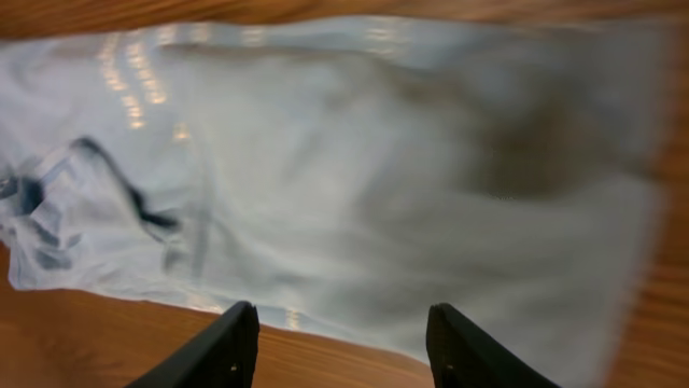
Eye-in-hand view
Question: From the camera's point of view, how much farther is the spot at x=181, y=264 than the spot at x=580, y=58 (cm)? Round it. Answer in a sentence.
Answer: The spot at x=181, y=264 is 13 cm farther back.

Question: Out of the spot at x=618, y=44 and the shirt at x=376, y=162, which one is the farther away? Answer in a sentence.
Answer: It's the shirt at x=376, y=162.

Question: Would you say the spot at x=301, y=132 is behind the spot at x=130, y=121, depth-wise, from the camera's view? Write 1 for yes and 0 for no.
Answer: 0

Question: Camera distance of the spot at x=384, y=78 (cm)? Round it. Answer in a sentence.
Answer: It's about 16 cm away.

Question: Camera-to-spot at x=590, y=41 range (cm)? Round it. Answer in a sentence.
Answer: It's about 12 cm away.

